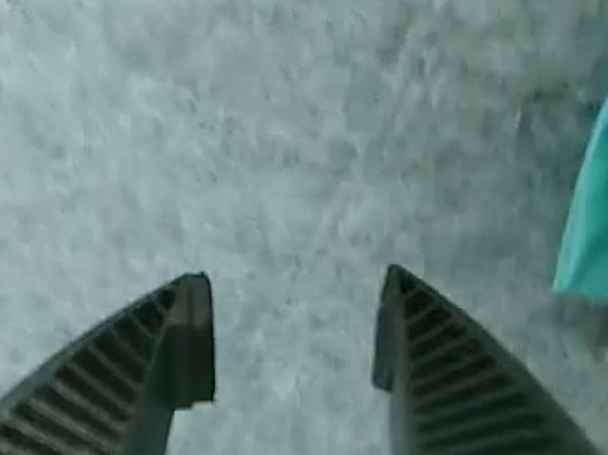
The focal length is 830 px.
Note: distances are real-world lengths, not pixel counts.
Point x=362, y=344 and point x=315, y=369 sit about 1.5cm from each other.
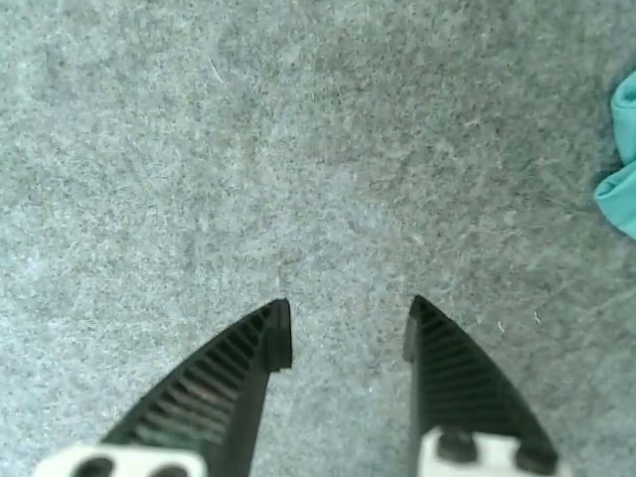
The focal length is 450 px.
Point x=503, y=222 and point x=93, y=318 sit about 18.3cm from each other.
